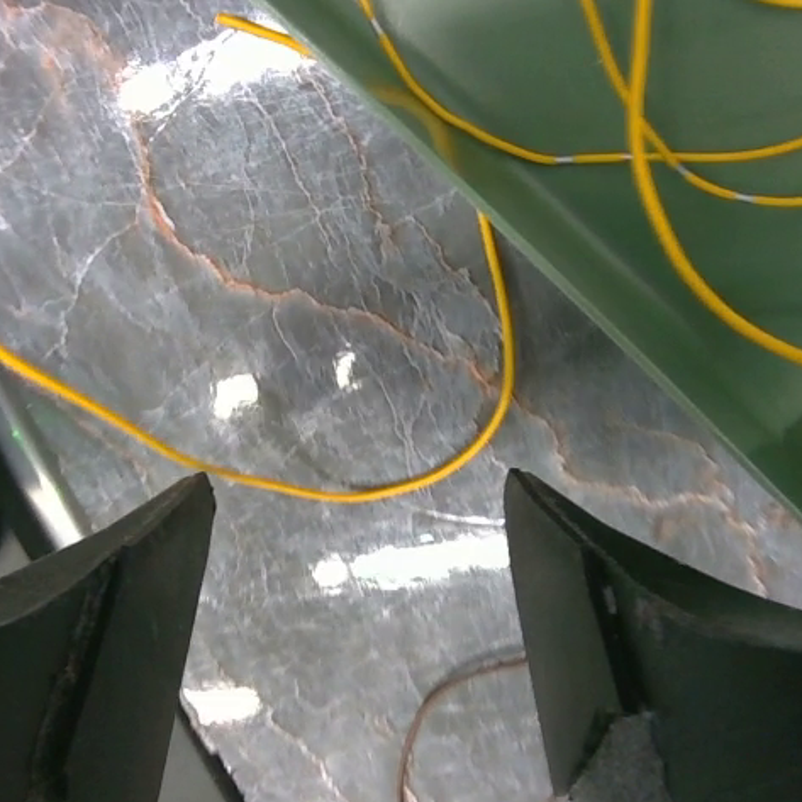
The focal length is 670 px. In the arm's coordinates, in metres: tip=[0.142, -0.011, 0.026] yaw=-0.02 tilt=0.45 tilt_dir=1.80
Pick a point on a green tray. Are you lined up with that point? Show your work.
Green tray: at (746, 75)
Spot straight below the gripper: (366, 445)
Gap right in the image: about 0.071 m
Gap up in the image: about 0.084 m
Image right, in the arm's axes = (cos(yaw), sin(yaw)) = (cos(-0.02), sin(-0.02)) = (1.000, -0.020)
Image up, in the arm's axes = (-sin(yaw), cos(yaw)) = (0.020, 1.000)
Move = gap right * image right + gap up * image up = 0.071 * (1.000, -0.020) + 0.084 * (0.020, 1.000) = (0.073, 0.083) m
Target = tip + move = (0.142, -0.011) + (0.073, 0.083) = (0.215, 0.072) m
Distance to move = sqrt(0.073^2 + 0.083^2) = 0.111 m
Lined up (within 0.02 m)? 0.111 >= 0.02, so no
